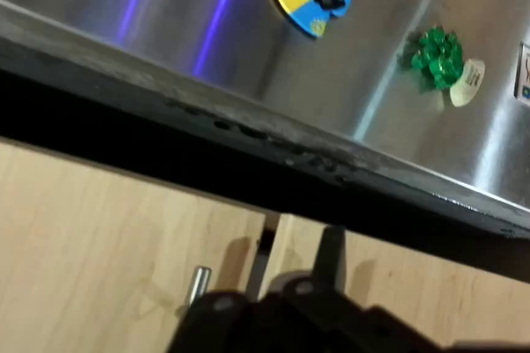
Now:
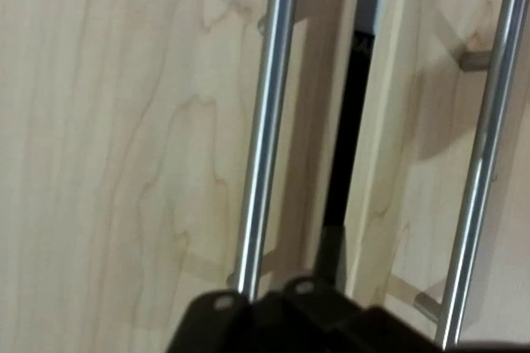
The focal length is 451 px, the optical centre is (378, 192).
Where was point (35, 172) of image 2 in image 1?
out of view
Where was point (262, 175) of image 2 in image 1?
out of view
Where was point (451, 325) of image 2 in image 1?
out of view
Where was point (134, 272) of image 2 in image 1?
out of view
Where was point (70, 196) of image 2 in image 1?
out of view
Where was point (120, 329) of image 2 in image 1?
out of view
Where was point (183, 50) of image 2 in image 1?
[116, 337]
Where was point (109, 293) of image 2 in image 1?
out of view
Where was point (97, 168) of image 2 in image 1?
out of view
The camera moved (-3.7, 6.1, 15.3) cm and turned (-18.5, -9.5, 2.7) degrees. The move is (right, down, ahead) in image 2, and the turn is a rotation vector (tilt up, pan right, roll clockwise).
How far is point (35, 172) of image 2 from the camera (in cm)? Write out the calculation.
In image 1: out of view, so can't triangulate
Depth by eye ≈ 18.1 cm
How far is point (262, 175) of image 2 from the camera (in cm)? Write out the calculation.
In image 1: out of view, so can't triangulate
Depth by eye ≈ 19.2 cm
